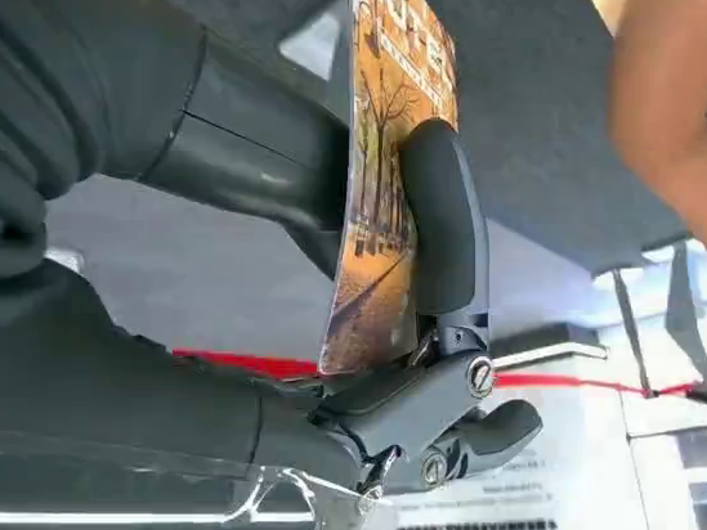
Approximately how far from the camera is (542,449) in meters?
4.95

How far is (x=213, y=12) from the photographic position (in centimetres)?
142.5

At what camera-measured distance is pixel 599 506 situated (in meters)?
4.53

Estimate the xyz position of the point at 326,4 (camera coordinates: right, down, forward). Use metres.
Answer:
(-0.061, -0.638, 1.394)

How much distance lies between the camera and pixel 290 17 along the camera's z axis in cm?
143.5

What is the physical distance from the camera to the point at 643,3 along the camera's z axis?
40.9 cm

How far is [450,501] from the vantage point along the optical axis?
526.3 centimetres

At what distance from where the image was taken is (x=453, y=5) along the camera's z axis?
1470 millimetres

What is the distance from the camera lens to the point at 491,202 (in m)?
2.58

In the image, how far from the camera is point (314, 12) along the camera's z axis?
1417 mm
